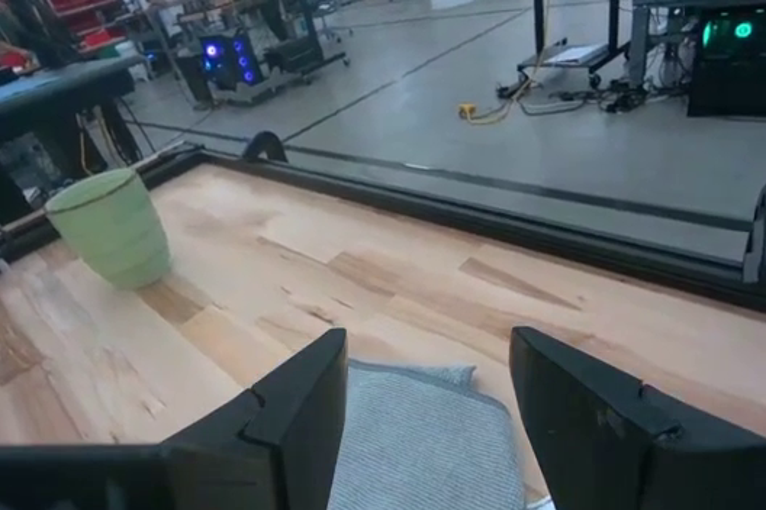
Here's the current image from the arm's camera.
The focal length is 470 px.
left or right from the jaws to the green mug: left
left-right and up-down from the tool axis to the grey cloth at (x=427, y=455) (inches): right by 0.4, down by 4.9
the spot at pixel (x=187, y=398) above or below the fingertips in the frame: below
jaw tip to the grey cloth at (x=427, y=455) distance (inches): 6.3
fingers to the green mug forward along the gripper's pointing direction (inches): 12.6
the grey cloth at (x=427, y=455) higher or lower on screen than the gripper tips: lower
